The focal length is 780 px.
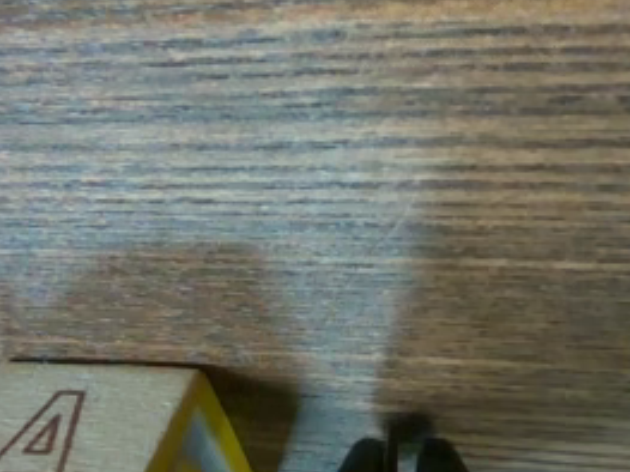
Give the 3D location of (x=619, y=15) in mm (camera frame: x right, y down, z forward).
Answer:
(24, -17, 58)

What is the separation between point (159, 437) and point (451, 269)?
1.56 inches

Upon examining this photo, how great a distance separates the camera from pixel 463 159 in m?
0.070

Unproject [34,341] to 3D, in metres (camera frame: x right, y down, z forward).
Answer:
(-0.036, 0.013, 0.105)

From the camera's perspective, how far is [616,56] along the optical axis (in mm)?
60

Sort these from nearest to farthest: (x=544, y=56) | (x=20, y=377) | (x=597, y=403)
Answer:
(x=544, y=56)
(x=597, y=403)
(x=20, y=377)

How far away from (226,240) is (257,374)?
0.069 feet

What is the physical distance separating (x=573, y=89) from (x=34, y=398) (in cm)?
7.6

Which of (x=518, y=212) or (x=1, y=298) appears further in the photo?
(x=1, y=298)

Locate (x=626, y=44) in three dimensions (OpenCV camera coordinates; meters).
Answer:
(0.025, -0.015, 0.059)

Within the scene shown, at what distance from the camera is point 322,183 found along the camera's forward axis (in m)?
0.076

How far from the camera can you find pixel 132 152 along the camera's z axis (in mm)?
80

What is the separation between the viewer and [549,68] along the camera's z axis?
0.204ft

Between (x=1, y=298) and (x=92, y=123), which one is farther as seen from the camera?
(x=1, y=298)

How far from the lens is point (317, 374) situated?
0.095 meters

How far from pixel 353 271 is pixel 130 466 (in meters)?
0.033

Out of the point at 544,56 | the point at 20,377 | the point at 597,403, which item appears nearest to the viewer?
the point at 544,56

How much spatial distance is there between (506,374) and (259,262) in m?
0.030

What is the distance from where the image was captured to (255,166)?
0.253ft

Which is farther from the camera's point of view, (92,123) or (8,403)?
(8,403)

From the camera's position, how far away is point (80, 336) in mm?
103

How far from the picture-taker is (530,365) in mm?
84
